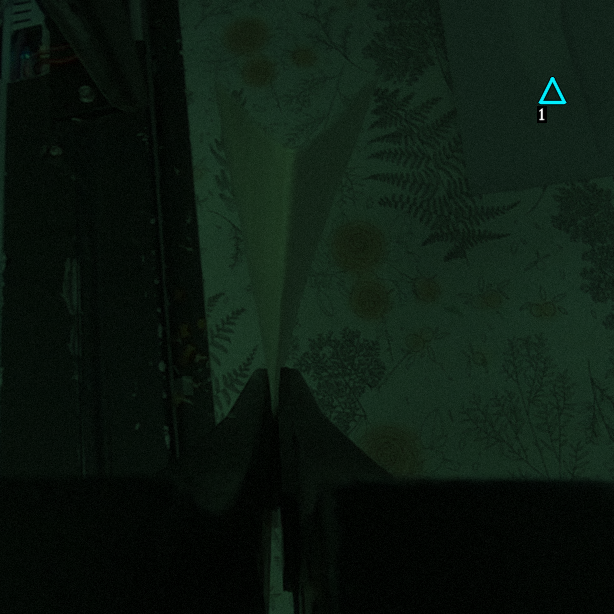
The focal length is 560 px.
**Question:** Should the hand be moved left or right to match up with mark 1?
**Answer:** right

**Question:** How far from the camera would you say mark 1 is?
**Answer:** ~0.395 m

